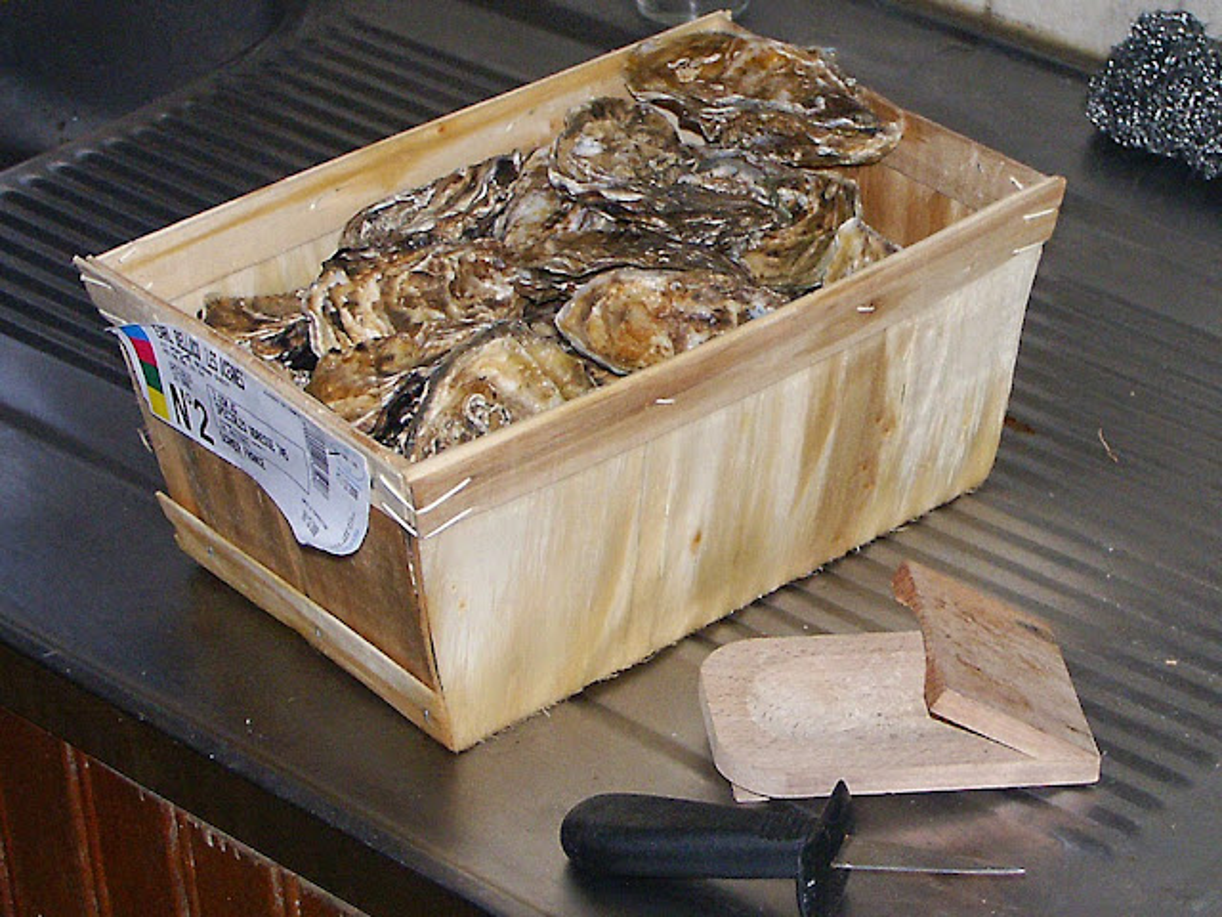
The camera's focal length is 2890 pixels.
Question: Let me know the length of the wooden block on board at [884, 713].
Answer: about 128 millimeters

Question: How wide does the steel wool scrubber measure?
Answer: about 79 millimeters

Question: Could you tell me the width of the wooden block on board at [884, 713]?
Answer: about 74 millimeters

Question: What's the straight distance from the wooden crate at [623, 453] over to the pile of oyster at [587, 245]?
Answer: about 120 millimeters

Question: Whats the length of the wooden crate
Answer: about 299 millimeters

